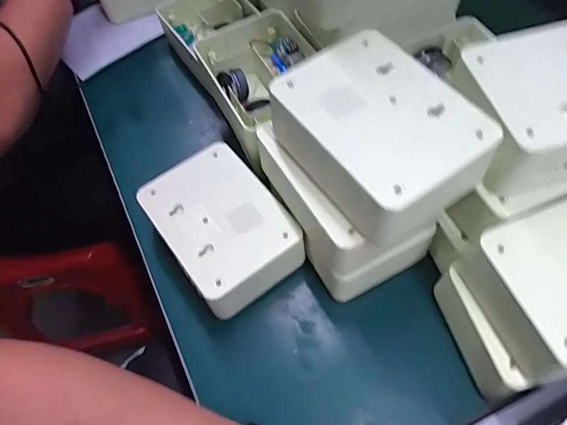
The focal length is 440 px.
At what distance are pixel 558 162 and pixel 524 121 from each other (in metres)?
0.044

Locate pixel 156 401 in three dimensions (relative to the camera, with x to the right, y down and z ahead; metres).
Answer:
(-0.090, 0.134, 0.310)

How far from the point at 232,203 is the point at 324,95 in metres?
0.135

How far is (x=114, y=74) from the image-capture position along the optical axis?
23.19 inches

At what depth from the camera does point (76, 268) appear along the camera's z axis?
782 millimetres

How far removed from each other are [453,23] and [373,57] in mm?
175

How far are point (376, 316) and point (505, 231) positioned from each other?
5.85 inches

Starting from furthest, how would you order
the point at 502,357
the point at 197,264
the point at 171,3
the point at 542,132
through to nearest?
the point at 171,3 > the point at 197,264 > the point at 502,357 > the point at 542,132

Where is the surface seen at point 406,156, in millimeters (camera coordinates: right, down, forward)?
(87, -40, 308)

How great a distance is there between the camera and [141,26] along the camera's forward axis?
2.077 ft

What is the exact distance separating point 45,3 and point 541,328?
651mm

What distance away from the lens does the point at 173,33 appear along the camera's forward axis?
0.560 m

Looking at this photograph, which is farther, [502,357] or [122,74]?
[122,74]

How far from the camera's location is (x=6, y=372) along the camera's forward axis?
0.289 m

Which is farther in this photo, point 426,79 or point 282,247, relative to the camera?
point 282,247

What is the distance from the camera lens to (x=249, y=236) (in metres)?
0.386

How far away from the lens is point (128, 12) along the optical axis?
2.172 feet

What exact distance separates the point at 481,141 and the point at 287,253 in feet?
0.592

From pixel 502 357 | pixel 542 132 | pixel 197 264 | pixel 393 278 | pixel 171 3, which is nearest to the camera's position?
pixel 542 132

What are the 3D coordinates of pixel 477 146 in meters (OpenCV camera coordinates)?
(0.127, -0.043, 0.286)

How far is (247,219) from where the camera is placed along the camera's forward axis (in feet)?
1.288

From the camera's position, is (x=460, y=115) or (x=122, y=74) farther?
(x=122, y=74)

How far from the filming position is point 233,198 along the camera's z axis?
1.325 feet
